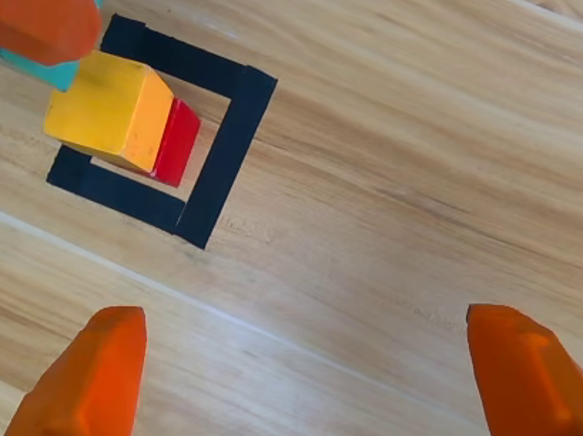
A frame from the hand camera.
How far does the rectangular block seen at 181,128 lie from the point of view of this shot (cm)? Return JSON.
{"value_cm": 28.5}
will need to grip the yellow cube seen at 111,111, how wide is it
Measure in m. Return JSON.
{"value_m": 0.049}
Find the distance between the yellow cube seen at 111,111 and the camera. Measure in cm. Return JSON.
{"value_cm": 23.4}
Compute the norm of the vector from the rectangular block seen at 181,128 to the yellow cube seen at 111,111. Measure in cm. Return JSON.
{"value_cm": 5.5}
